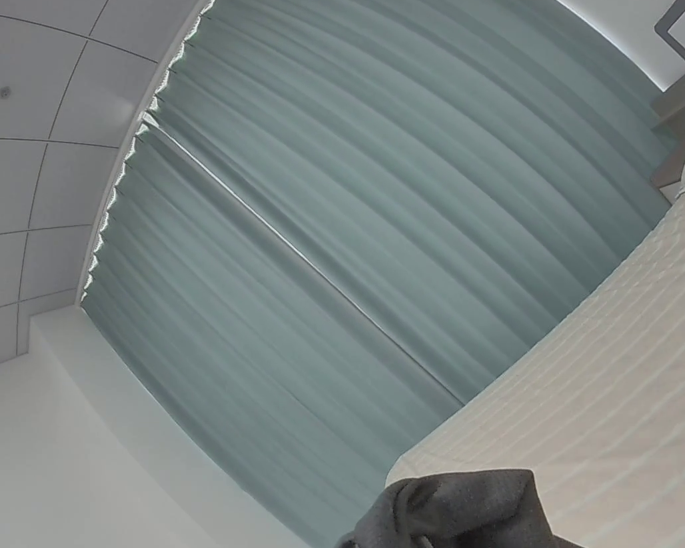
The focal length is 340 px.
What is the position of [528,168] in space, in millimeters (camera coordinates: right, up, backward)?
(774, 478, -1360)

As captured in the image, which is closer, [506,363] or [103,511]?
[506,363]

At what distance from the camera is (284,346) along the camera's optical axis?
1876mm

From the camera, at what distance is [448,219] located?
1502mm

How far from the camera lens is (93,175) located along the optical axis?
2071 mm

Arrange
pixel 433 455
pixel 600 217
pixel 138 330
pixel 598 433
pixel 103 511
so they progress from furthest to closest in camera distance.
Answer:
pixel 138 330 → pixel 103 511 → pixel 600 217 → pixel 433 455 → pixel 598 433

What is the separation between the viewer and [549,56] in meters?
1.286

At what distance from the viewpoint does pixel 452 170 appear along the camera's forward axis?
1477 mm

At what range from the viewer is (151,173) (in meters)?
2.112

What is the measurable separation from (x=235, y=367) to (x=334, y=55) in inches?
70.16

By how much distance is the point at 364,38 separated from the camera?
1.558m

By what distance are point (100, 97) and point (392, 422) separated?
250.7cm

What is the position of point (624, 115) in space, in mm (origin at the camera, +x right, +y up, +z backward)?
(1184, 763, -1202)

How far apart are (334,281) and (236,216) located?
2.200ft

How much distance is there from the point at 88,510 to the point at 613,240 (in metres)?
3.332

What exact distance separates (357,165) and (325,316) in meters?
0.752

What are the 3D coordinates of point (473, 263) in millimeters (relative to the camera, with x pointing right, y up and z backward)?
(574, 62, -1477)

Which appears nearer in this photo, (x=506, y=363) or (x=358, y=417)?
(x=506, y=363)

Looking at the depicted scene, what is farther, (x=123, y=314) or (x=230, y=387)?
(x=123, y=314)

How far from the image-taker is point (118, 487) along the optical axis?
1.912 m

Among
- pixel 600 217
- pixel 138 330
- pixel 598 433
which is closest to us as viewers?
pixel 598 433

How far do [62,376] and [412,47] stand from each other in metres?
2.943

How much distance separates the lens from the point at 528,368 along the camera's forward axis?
3.313 feet
